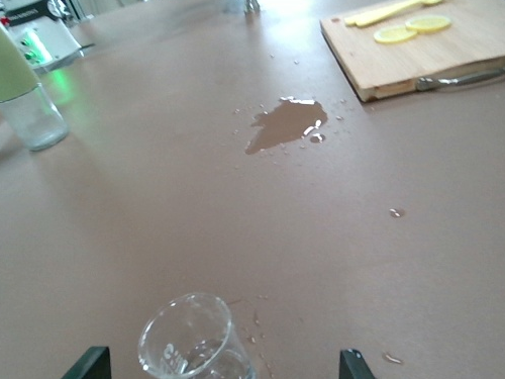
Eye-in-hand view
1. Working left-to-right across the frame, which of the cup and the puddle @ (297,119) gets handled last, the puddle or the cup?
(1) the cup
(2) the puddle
2
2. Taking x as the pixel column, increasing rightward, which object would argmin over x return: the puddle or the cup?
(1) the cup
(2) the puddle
1
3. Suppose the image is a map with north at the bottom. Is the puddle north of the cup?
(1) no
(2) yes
1
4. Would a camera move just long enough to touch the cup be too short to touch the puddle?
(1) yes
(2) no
1
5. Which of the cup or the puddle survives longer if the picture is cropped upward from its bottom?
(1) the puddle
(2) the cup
1
